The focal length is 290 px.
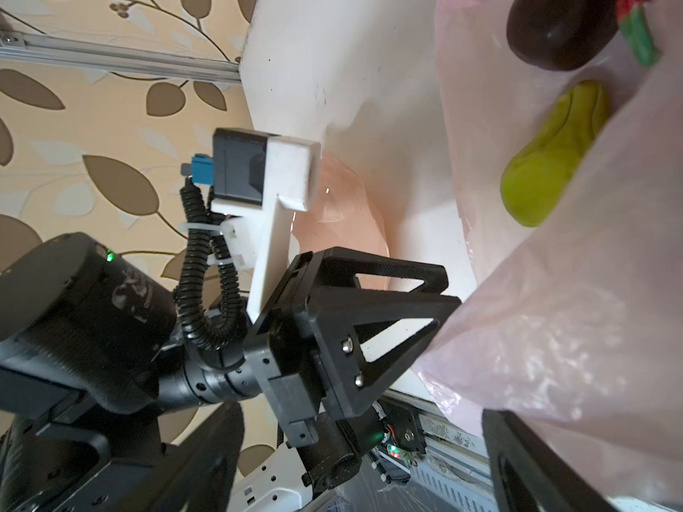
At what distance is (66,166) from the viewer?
1.980 feet

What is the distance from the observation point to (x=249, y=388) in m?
0.178

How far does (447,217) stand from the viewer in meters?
0.288

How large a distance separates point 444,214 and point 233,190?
0.214m

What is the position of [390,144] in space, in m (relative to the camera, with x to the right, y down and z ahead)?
(0.059, -0.122, 0.332)

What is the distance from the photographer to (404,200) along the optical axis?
1.092 ft

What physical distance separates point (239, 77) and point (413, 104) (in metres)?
0.673

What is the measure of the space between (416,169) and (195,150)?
63.7 centimetres

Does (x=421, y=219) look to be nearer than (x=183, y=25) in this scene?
Yes

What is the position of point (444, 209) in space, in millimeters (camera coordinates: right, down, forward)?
(106, -44, 290)

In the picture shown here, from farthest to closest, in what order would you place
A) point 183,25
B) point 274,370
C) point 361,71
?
point 183,25, point 361,71, point 274,370

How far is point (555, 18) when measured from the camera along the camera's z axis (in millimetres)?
162

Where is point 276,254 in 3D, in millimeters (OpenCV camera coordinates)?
(-36, -1, 164)

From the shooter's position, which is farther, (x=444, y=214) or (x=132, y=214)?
(x=132, y=214)

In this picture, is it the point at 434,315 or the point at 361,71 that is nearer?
the point at 434,315

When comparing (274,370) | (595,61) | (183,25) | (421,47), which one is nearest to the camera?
(274,370)

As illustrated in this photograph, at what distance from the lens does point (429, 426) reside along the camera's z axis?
1.284ft

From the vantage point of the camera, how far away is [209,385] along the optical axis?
0.581 ft

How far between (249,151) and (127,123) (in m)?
0.716

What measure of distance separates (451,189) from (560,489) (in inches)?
9.94

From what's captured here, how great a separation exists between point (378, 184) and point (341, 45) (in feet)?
0.582

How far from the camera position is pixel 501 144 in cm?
22.8

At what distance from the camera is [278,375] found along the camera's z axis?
144mm
